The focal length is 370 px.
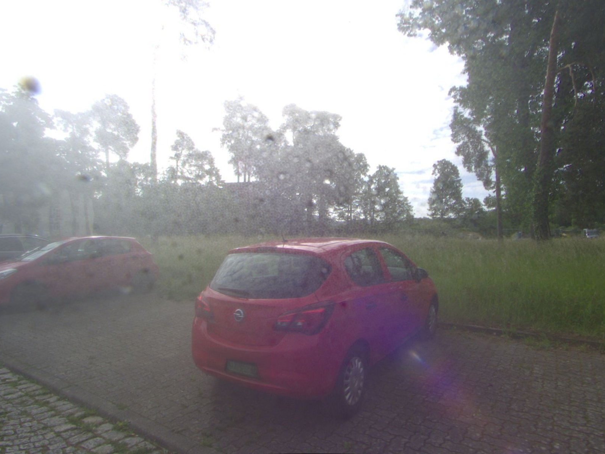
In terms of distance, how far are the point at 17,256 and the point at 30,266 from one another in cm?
107

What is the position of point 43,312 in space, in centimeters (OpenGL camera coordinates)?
(-520, -165, -758)

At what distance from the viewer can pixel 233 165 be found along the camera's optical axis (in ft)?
186

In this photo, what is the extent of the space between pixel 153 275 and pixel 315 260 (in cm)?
813

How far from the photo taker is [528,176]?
24.0m

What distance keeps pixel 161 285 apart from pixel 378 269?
7761 mm

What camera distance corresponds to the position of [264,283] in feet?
11.7

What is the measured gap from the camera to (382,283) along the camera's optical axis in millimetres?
3936

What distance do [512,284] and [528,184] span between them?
73.6 ft

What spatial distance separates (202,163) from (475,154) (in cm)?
5014

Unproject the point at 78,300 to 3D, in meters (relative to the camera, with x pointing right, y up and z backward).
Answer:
(-5.20, -1.65, -8.73)

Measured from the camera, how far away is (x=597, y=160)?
16.9 meters

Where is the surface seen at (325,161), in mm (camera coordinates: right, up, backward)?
(3683, 10021, -59108)

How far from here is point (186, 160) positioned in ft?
248

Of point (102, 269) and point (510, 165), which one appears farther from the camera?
point (510, 165)

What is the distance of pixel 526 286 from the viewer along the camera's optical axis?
19.6 feet

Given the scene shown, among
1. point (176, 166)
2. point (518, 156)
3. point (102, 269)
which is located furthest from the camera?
point (176, 166)

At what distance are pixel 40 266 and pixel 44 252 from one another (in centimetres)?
27

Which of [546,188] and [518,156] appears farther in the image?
[518,156]

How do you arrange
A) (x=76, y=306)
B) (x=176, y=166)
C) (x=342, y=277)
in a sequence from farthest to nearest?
1. (x=176, y=166)
2. (x=76, y=306)
3. (x=342, y=277)

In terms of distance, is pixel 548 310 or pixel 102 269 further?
pixel 102 269

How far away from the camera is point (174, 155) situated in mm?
76444

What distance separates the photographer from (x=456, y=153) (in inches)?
1732
